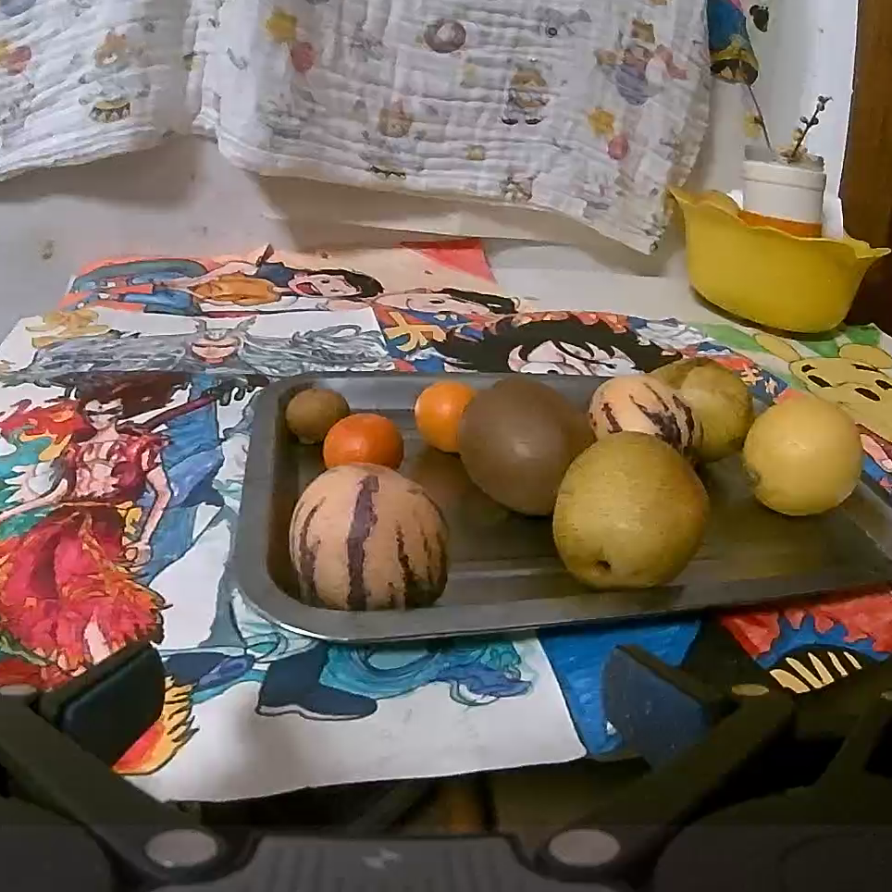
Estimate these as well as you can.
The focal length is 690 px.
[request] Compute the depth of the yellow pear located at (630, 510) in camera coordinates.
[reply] Close to 205 mm.
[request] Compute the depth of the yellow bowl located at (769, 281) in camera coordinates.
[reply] Close to 503 mm.
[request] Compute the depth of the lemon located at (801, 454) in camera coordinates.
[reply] Close to 261 mm.
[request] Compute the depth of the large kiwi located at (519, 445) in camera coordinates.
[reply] Close to 259 mm.
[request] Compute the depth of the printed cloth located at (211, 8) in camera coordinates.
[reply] Close to 448 mm.
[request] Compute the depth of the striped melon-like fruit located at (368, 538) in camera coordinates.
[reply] Close to 200 mm.
